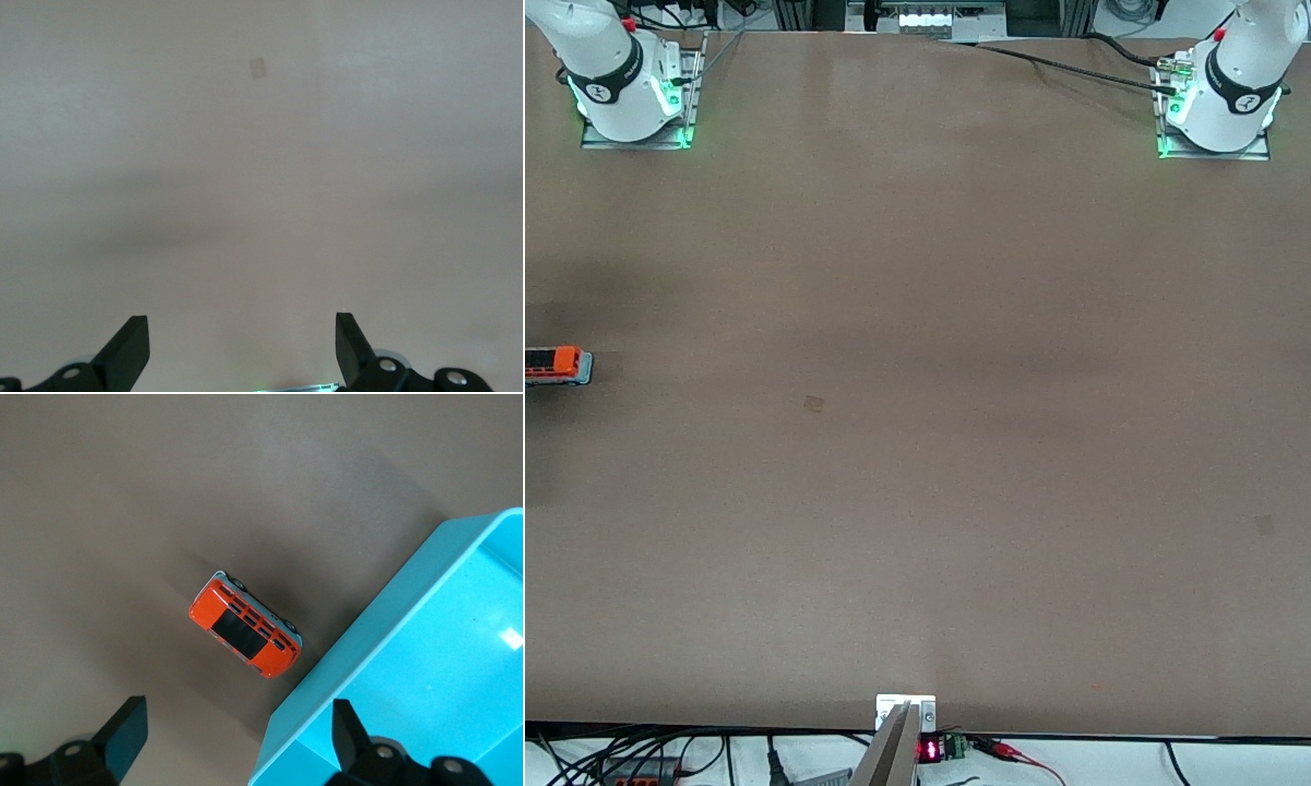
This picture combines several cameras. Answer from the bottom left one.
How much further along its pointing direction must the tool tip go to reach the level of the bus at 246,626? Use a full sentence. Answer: Counting only the direction the gripper points, the bus at 246,626 is ahead of the jaw tips by 0.141 m.
